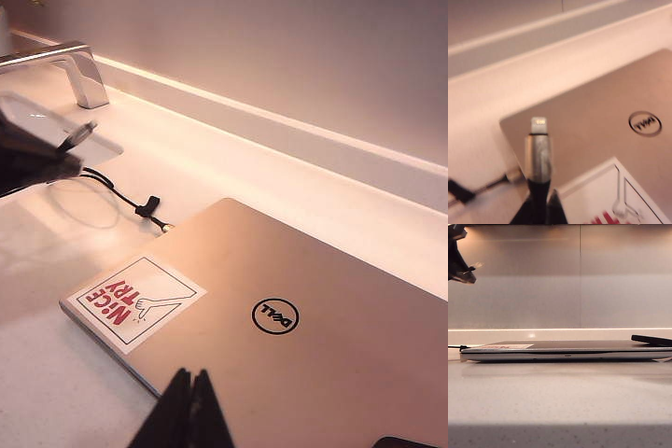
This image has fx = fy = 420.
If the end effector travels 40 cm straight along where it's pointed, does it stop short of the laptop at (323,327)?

no

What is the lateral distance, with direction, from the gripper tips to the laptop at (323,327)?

7.9 cm right

